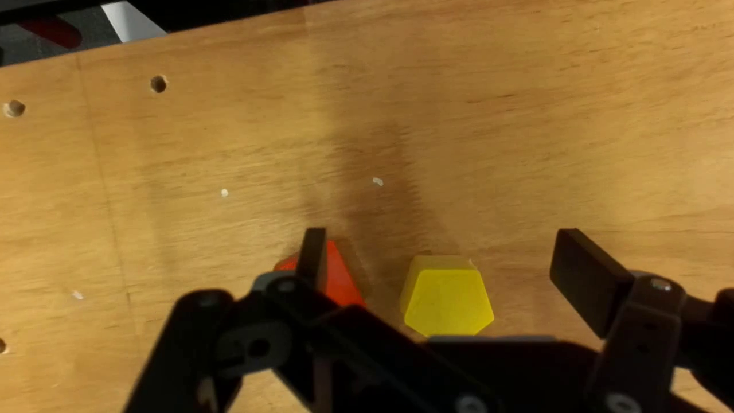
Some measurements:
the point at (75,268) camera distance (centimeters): 23.3
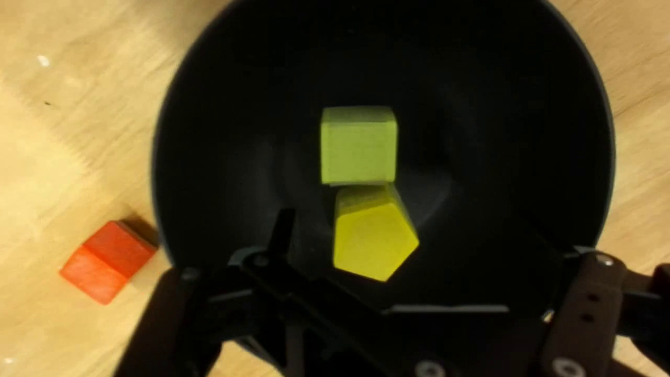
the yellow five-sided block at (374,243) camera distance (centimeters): 15.8
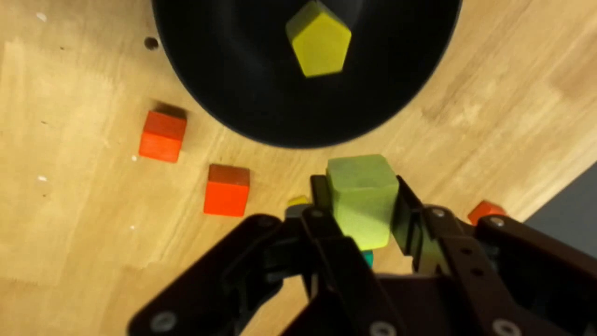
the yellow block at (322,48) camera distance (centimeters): 21.2
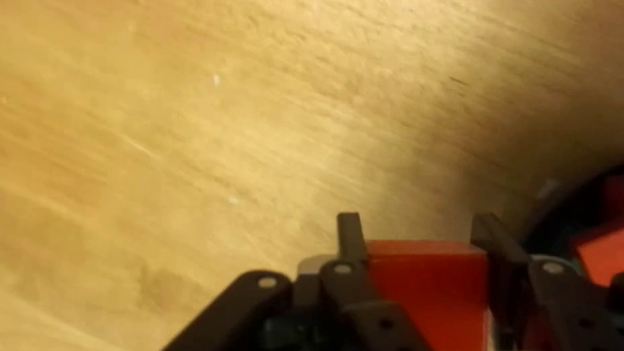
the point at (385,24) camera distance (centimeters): 28.3
